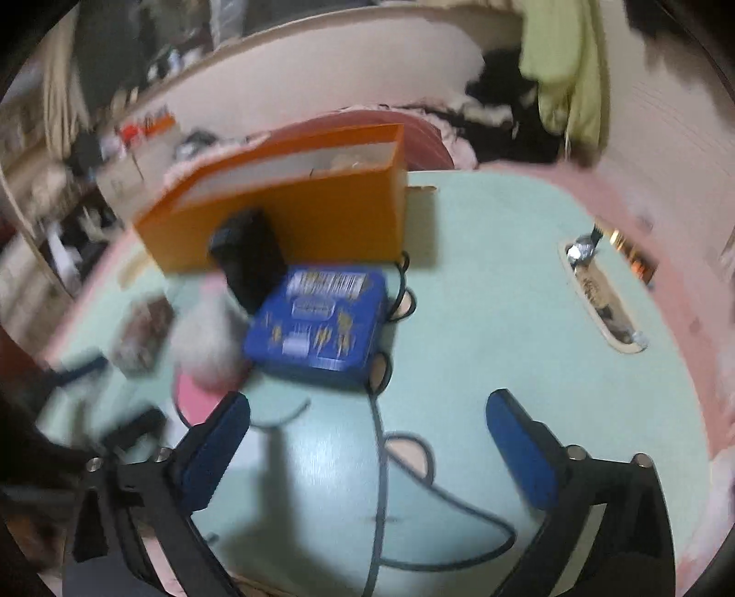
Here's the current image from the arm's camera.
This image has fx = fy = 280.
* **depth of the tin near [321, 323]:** 6 inches
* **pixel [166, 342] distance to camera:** 7 inches
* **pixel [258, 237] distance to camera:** 6 inches
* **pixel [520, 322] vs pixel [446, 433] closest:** pixel [446, 433]
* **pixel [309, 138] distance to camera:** 9 inches
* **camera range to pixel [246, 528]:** 4 inches
